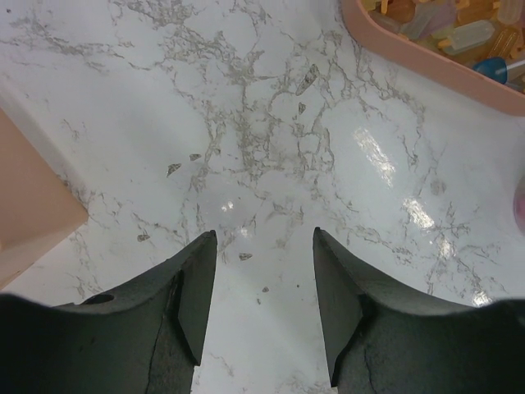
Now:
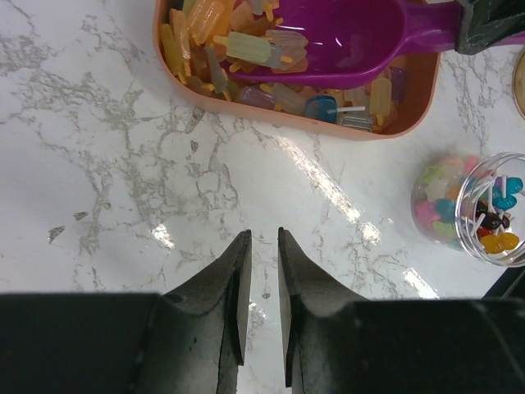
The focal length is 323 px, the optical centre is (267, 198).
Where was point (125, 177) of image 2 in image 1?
[237, 128]
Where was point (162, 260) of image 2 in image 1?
[256, 209]
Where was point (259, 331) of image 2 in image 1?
hidden
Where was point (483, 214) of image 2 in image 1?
out of view
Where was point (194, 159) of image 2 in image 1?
[300, 120]
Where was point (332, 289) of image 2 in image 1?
on the gripper
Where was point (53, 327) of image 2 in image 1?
on the gripper
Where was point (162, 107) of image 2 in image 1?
[278, 68]
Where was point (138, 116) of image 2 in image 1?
[256, 75]
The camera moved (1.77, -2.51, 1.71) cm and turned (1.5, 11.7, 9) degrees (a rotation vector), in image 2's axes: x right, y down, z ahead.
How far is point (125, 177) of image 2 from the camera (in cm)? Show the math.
In image 1: (237, 128)
Lens distortion: small
Without the rotation = (237, 128) rotated by (-1.5, -11.7, -9) degrees = (158, 145)
Parallax in x = 158 - 125 = 33 px
Pixels from centre = 158 - 267 = -109 px
Depth = (focal length × move right - pixels from centre × move ahead) / parallax = (323 × 1.77 - (-109) × 1.71) / 33 = (571.71 - (-186.39)) / 33 = 758.1 / 33 = 23.0 cm
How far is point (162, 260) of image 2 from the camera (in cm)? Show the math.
In image 1: (256, 209)
Lens distortion: small
Without the rotation = (256, 209) rotated by (-1.5, -11.7, -9) degrees = (191, 225)
Parallax in y = 225 - 260 = -35 px
Pixels from centre = 225 - 198 = 27 px
Depth = (focal length × move down - pixels from centre × move ahead) / parallax = (323 × (-2.51) - 27 × 1.71) / (-35) = (-810.73 - 46.17) / (-35) = -856.9 / (-35) = 24.5 cm
